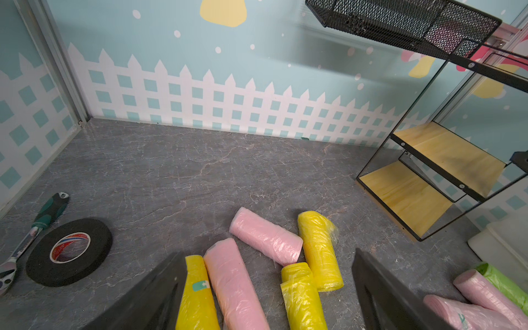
Gripper needs to face the pink roll at (234, 285). What's the shift across and up/down in cm?
Answer: Left: 4.7cm; down: 18.3cm
How far forward until the jaws are level with the yellow roll at (197, 294) in cm?
Answer: Approx. 8.4cm
How far is the fingertip position from the black tape roll at (68, 253) in cm?
Answer: Approx. 35.9cm
If the end effector travels 19cm straight along where it's pointed, does it stop short of the pink roll at (234, 285)?
Answer: No
